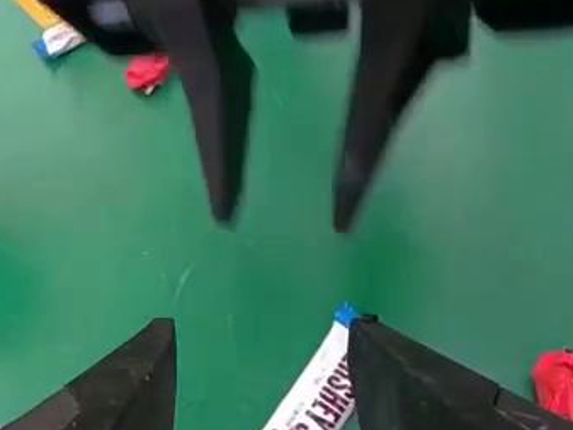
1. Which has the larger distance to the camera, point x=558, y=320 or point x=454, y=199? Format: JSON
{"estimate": "point x=454, y=199"}
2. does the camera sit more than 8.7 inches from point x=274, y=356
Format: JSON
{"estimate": true}
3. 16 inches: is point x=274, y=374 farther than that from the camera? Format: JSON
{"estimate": false}
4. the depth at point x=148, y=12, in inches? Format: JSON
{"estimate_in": 7}
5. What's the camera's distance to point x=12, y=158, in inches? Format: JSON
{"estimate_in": 16}
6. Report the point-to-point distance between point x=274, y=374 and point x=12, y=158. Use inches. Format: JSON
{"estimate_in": 10}
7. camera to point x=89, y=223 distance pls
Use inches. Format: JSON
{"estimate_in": 14}
